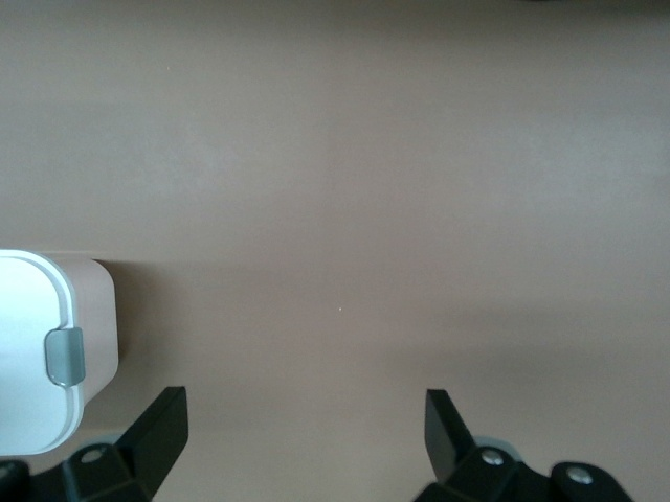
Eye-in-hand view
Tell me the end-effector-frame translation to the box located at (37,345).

Move the gripper 320 millimetres left, 76 millimetres down and 277 millimetres forward.

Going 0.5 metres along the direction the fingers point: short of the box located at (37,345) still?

No.

